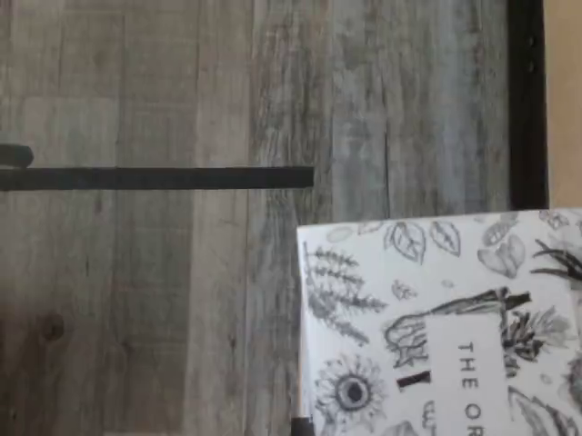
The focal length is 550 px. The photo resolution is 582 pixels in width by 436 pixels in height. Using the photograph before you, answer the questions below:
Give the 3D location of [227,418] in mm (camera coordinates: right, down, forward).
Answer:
(-57, 153, 442)

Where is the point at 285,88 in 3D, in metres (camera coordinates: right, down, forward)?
(-0.012, -0.122, 0.480)

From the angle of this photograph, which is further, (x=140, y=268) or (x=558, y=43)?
(x=140, y=268)

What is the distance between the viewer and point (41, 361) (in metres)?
0.447

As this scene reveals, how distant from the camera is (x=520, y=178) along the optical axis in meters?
0.466

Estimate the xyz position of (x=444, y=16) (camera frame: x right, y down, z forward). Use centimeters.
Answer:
(13.0, -18.8, 49.2)

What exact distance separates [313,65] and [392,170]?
0.116 metres

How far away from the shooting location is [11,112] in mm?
473

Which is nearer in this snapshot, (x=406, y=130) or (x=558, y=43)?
(x=558, y=43)

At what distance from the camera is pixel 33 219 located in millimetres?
461

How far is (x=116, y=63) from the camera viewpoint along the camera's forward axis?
482 mm

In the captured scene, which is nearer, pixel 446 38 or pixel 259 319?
pixel 259 319

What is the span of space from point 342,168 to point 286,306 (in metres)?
0.127

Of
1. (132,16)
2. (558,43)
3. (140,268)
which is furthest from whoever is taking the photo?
(132,16)

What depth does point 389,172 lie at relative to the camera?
1.549ft

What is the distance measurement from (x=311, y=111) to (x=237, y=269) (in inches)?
5.95

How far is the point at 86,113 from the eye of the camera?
0.475m

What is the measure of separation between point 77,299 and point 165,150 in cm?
14.4

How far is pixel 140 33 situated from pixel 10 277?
23.6 cm

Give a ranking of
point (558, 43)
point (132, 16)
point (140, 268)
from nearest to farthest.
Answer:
1. point (558, 43)
2. point (140, 268)
3. point (132, 16)

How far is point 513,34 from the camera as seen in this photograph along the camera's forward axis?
19.10 inches

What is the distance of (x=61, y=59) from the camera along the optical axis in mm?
481

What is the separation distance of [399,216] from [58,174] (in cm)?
29.1
